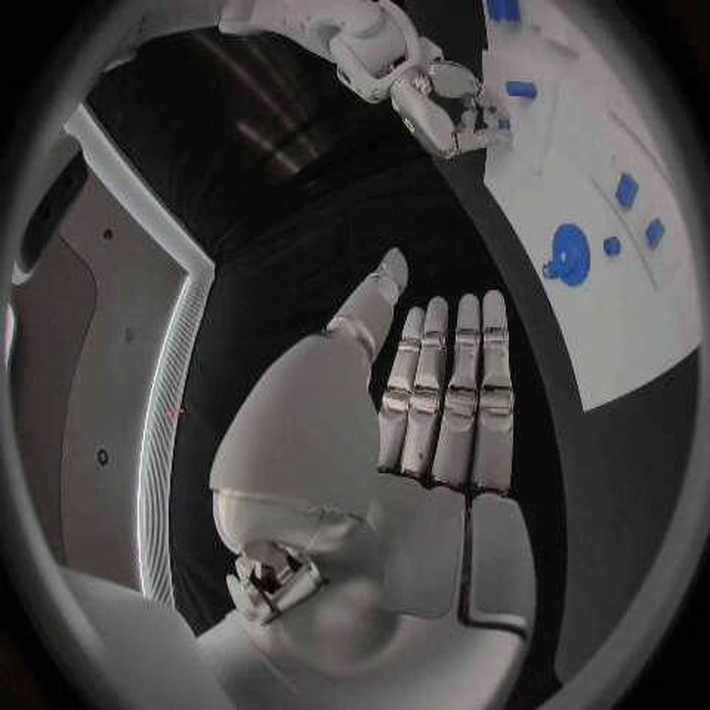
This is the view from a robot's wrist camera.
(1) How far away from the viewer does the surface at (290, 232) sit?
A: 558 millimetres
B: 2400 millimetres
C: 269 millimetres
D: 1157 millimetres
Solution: D
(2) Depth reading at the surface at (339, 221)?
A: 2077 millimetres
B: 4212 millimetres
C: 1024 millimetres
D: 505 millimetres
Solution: C
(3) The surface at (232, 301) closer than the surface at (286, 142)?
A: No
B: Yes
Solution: A
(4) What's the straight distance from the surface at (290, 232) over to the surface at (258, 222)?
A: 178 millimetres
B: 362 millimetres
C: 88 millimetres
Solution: B
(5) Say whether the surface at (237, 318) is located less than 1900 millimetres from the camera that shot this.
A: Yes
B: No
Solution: A
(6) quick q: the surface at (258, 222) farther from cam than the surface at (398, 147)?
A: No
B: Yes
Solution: B
